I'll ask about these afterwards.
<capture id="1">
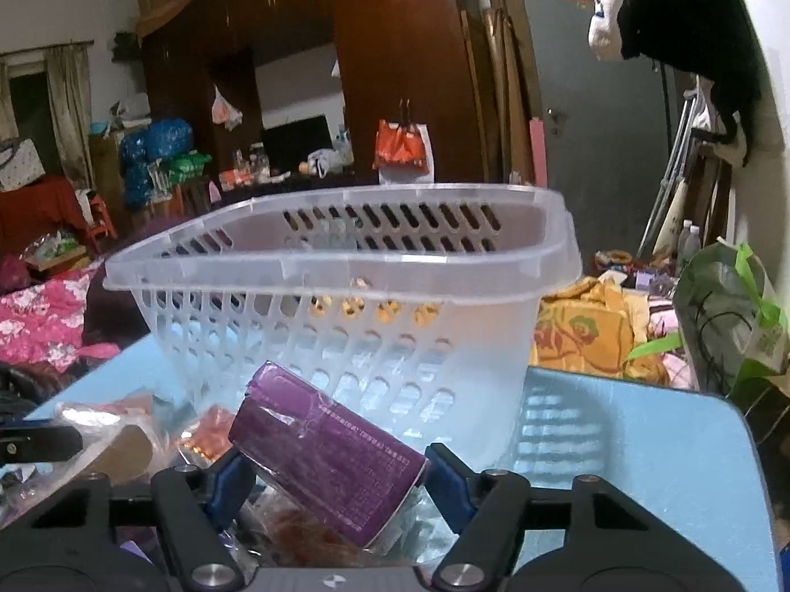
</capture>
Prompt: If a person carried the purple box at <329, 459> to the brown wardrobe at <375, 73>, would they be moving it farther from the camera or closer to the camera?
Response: farther

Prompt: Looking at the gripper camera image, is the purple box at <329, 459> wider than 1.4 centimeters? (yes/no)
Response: yes

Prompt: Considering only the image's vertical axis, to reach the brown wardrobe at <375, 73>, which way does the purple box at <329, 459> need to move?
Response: up

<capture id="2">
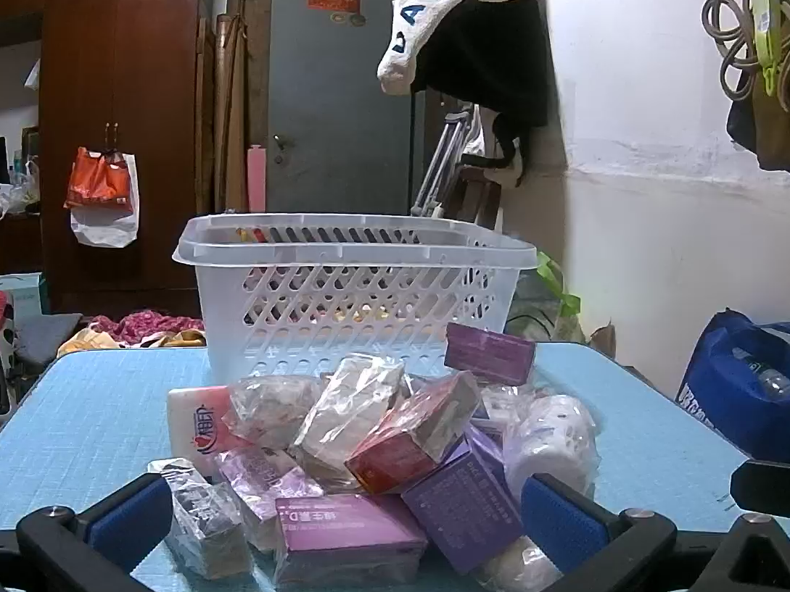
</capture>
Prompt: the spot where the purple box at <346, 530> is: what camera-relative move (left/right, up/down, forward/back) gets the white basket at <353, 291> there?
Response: 0.5 centimeters left, 12.2 centimeters down, 16.5 centimeters back

